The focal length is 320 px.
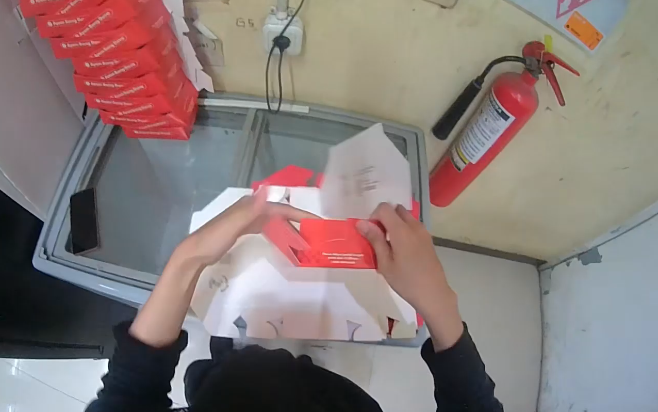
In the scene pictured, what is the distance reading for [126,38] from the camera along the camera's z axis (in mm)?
425

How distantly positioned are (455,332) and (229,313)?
356 millimetres

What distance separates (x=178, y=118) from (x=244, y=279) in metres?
0.396

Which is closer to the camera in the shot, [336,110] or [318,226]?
[318,226]

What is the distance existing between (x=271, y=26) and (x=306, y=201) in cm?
36.4

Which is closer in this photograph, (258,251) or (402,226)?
(402,226)

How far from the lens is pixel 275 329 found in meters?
0.485

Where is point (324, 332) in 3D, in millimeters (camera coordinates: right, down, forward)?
(-3, 202, 487)

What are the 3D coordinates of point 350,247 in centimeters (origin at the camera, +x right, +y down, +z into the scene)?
(2.6, 4.7, 36.9)

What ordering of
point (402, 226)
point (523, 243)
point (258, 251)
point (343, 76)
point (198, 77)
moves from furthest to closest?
1. point (523, 243)
2. point (343, 76)
3. point (198, 77)
4. point (258, 251)
5. point (402, 226)

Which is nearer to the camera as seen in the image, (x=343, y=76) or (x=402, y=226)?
(x=402, y=226)

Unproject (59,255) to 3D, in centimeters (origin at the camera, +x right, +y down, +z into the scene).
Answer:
(-60.4, 10.3, 52.3)

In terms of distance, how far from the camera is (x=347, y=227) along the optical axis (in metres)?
0.368

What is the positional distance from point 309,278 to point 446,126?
1.753 ft

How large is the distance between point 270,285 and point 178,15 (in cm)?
56.0

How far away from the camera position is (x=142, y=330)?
28.9 cm

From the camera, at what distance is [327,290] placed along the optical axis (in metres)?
0.541

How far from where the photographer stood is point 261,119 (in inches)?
30.52

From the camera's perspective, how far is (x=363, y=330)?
51.0 centimetres

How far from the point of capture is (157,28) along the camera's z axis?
0.464 m

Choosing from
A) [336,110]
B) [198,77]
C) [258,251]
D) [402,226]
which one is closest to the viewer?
[402,226]

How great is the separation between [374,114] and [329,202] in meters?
0.377

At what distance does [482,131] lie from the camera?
2.298 feet
